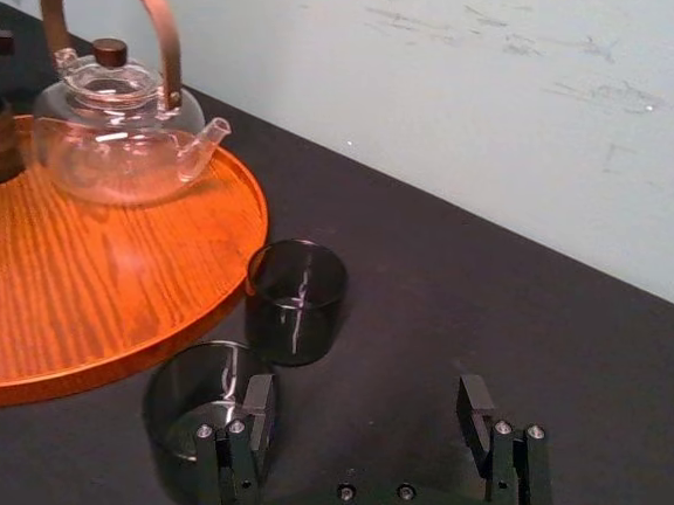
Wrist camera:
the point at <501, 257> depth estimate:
17 inches.
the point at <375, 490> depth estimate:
5 inches.
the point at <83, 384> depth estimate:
10 inches.
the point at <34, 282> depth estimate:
13 inches.
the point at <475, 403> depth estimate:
6 inches.
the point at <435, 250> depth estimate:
17 inches.
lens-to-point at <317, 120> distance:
22 inches.
